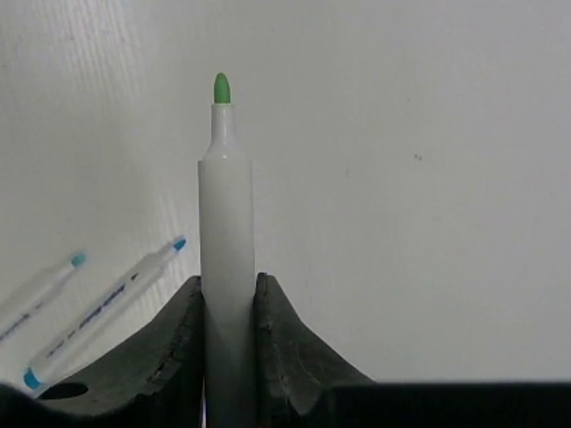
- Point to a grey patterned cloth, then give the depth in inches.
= Not in this picture
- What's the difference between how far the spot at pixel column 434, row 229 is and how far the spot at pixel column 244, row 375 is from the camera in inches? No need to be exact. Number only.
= 9
